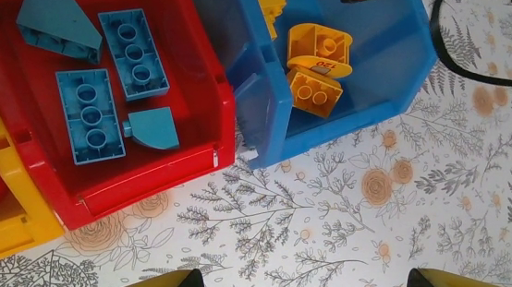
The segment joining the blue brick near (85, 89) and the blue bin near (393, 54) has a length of 0.242m.
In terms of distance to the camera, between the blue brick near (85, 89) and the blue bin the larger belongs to the blue bin.
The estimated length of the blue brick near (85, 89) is 0.063m.
